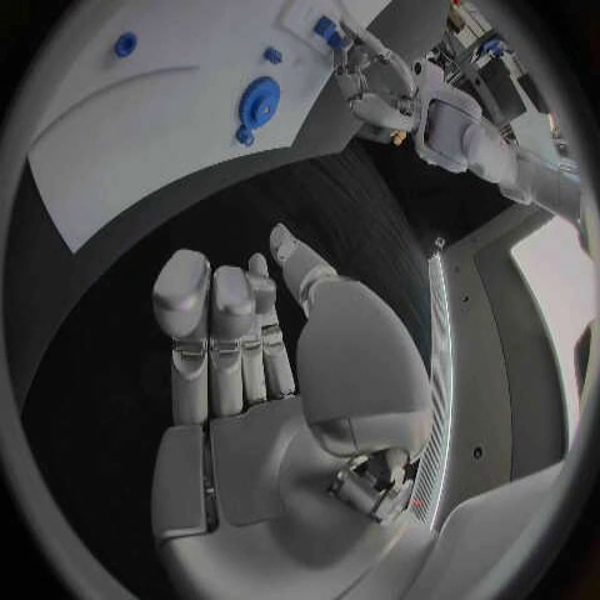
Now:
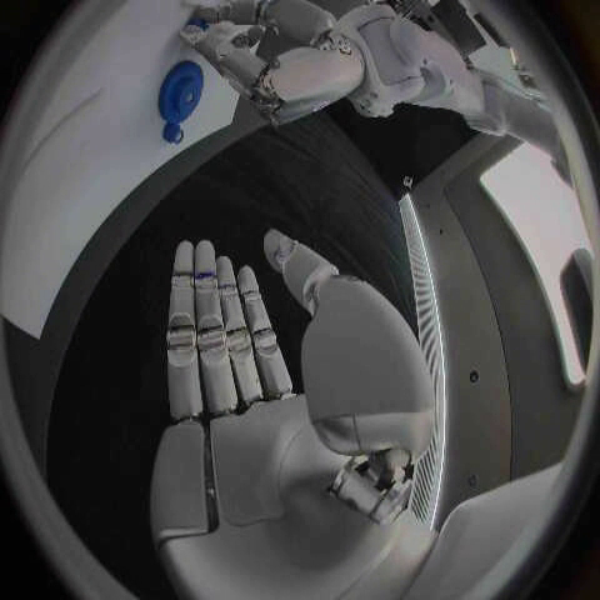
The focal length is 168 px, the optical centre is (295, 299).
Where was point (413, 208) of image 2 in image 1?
[441, 269]
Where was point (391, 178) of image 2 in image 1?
[424, 237]
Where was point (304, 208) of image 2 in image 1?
[338, 244]
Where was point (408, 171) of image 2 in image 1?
[441, 233]
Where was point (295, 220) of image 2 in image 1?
[328, 254]
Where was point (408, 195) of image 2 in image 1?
[438, 256]
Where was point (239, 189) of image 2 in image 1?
[281, 209]
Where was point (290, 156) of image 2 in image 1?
[332, 193]
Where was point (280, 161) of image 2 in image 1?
[322, 195]
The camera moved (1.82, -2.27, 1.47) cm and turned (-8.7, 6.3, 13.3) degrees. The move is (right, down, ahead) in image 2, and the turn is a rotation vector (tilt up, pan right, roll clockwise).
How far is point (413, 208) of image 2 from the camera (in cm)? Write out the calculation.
In image 1: (441, 269)
Lens distortion: too large to triangulate
Depth by eye ≈ 205.0 cm
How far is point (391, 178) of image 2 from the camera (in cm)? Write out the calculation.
In image 1: (424, 237)
Lens distortion: too large to triangulate
Depth by eye ≈ 223.1 cm
